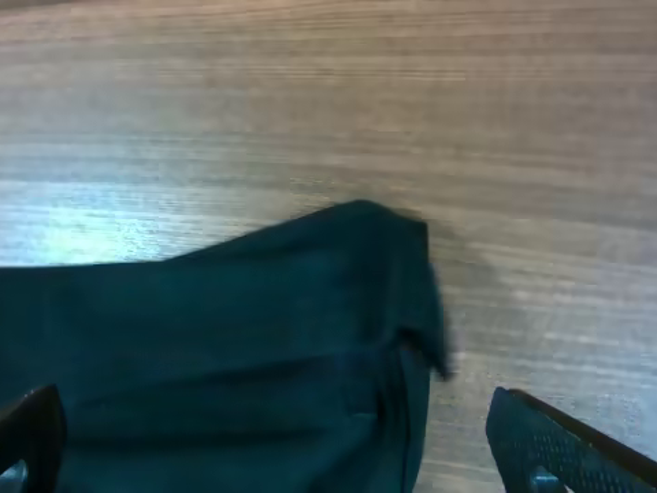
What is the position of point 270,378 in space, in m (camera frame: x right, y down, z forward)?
(-0.026, 0.059, 0.196)

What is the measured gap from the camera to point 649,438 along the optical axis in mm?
178

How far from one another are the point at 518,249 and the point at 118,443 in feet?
0.65

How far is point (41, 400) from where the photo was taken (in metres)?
0.08

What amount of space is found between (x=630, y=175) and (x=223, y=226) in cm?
16.9

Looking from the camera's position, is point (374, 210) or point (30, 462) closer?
point (30, 462)

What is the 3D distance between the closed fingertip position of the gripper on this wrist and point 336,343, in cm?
9.9

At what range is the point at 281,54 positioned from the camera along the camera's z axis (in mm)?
206

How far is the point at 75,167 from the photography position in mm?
215

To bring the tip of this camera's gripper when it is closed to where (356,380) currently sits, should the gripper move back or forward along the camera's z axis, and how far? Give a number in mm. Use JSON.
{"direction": "forward", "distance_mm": 96}

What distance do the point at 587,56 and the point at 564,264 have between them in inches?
3.38

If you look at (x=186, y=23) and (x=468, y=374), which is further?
(x=186, y=23)

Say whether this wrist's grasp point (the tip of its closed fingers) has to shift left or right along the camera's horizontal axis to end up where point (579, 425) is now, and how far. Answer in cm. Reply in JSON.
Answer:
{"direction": "right", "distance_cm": 5.1}

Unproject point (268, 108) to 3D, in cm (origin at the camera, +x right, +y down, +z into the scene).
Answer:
(-2.8, -6.4, 20.5)

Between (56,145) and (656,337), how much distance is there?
0.28m

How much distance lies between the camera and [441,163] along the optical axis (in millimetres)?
194

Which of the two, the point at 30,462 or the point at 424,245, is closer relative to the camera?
the point at 30,462

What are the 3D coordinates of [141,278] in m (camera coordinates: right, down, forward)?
(-0.090, 0.015, 0.206)

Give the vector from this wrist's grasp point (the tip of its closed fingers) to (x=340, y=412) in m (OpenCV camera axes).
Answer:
(0.014, 0.036, 0.096)

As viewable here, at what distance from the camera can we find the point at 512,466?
0.295 ft

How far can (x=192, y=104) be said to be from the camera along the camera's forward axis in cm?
21.0

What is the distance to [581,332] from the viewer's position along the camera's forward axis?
184 millimetres

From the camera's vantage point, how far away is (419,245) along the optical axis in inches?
7.54

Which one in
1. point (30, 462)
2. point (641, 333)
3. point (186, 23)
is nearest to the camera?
point (30, 462)

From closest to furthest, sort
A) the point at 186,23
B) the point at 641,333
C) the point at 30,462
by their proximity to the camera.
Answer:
the point at 30,462
the point at 641,333
the point at 186,23

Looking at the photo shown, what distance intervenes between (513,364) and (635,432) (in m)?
0.05
